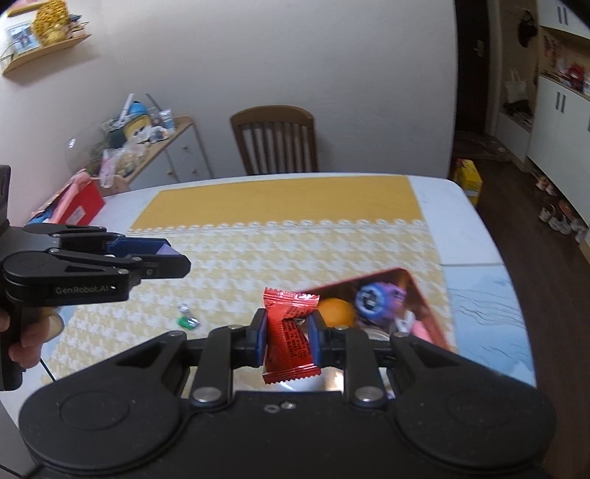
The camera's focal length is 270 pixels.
Along the camera's viewing axis, the yellow patterned cloth seen at column 280, row 251 is 47.7 cm out.
For the orange ball seen at column 337, row 313 versus the wooden chair seen at column 277, row 140, the deeper object is the wooden chair.
In camera coordinates, the red candy wrapper seen at column 290, row 334 has a depth of 12.8 cm.
The segment joining the wooden chair seen at column 277, row 140 and the red box seen at column 77, row 206 has a length of 90.5 cm.
Measured from the camera, the spot at pixel column 215, row 195 sits behind the blue-purple round toy seen at column 372, row 300 by 34.0 cm.
The spot at pixel column 371, row 200 has a depth from the camera of 53.6 cm.
